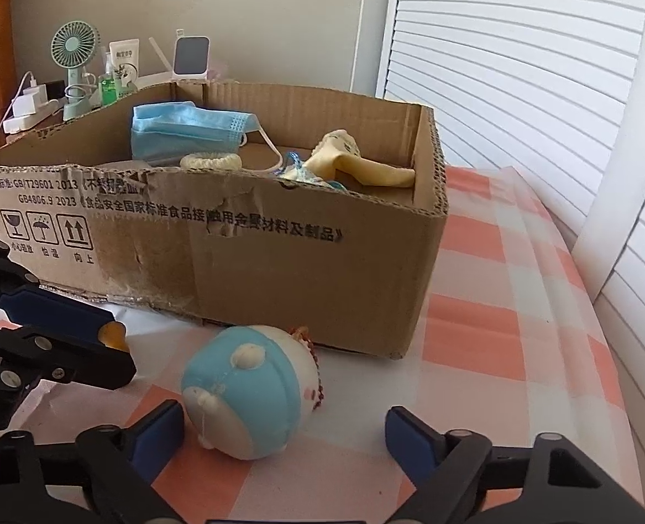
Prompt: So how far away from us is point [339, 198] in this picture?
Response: The z-distance from the camera to point [339, 198] is 0.143 metres.

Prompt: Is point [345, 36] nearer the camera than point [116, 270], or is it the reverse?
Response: Measured from the camera, the closer of point [345, 36] and point [116, 270] is point [116, 270].

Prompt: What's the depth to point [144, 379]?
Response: Point [144, 379] has a depth from the camera of 0.163 metres.

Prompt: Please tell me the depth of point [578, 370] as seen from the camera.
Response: The distance between the camera and point [578, 370] comes out to 0.191 metres.

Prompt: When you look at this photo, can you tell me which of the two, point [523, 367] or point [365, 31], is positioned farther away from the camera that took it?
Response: Of point [523, 367] and point [365, 31], the one sitting further away is point [365, 31].

